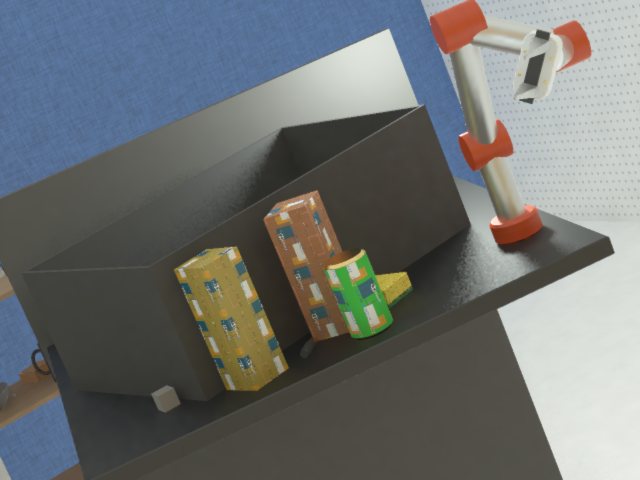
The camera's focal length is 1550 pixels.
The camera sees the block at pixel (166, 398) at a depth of 2.31 m.
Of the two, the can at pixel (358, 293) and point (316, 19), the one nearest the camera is the can at pixel (358, 293).
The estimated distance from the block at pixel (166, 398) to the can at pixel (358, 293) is 0.33 m.
